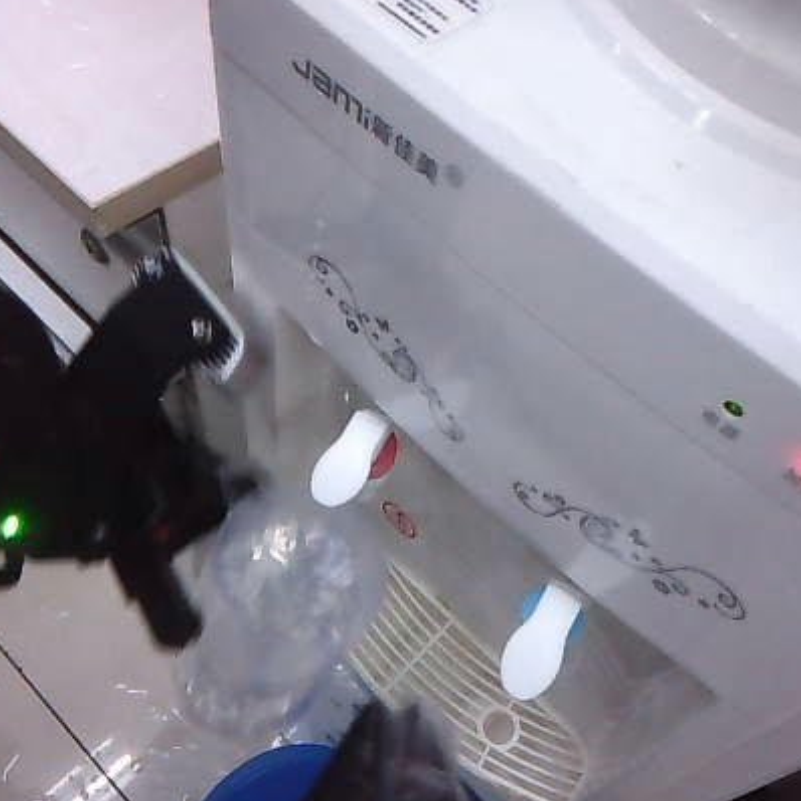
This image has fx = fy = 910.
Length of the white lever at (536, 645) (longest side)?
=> 1.7 inches
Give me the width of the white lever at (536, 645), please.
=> 0.7 inches
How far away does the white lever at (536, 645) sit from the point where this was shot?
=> 12.7 inches
